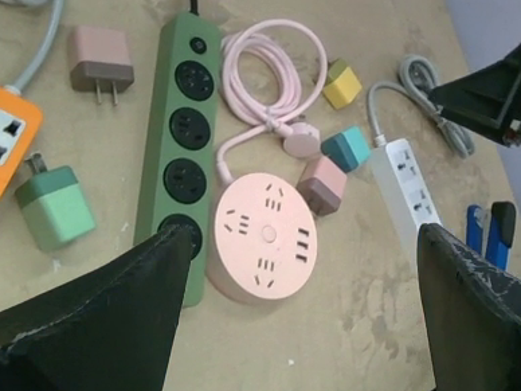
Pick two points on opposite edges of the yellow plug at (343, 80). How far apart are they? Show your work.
Actual size ≈ 4.5 cm
Opposite edges: (326, 98), (353, 71)
Size in pixels = sqrt((353 - 326)^2 + (98 - 71)^2) = 38 px
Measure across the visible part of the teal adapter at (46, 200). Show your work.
Actual size ≈ 4.1 cm
Opposite edges: (22, 212), (78, 185)
Size in pixels = sqrt((78 - 22)^2 + (212 - 185)^2) = 62 px
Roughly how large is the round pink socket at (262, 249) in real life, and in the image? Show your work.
Actual size ≈ 10.9 cm
Opposite edges: (254, 301), (275, 176)
Size in pixels = sqrt((275 - 254)^2 + (301 - 176)^2) = 127 px
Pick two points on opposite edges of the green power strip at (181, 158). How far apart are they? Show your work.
Actual size ≈ 5.4 cm
Opposite edges: (144, 155), (213, 162)
Size in pixels = sqrt((213 - 144)^2 + (162 - 155)^2) = 69 px
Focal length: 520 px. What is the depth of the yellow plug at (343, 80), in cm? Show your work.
Depth = focal length * actual size / size in pixels = 520 * 4.5 / 38 = 61.6 cm
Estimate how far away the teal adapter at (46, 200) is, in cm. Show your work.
Depth = focal length * actual size / size in pixels = 520 * 4.1 / 62 = 34.4 cm
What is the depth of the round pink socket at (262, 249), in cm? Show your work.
Depth = focal length * actual size / size in pixels = 520 * 10.9 / 127 = 44.6 cm
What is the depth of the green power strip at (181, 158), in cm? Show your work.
Depth = focal length * actual size / size in pixels = 520 * 5.4 / 69 = 40.7 cm
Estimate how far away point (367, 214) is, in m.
0.58
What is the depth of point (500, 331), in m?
0.08
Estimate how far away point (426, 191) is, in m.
0.62
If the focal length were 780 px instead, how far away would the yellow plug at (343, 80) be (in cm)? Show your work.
Depth = focal length * actual size / size in pixels = 780 * 4.5 / 38 = 92.4 cm
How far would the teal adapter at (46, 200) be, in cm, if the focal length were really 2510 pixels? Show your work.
Depth = focal length * actual size / size in pixels = 2510 * 4.1 / 62 = 166.0 cm
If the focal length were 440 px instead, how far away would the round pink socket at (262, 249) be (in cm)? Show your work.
Depth = focal length * actual size / size in pixels = 440 * 10.9 / 127 = 37.8 cm
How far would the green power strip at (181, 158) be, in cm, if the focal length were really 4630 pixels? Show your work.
Depth = focal length * actual size / size in pixels = 4630 * 5.4 / 69 = 362.3 cm
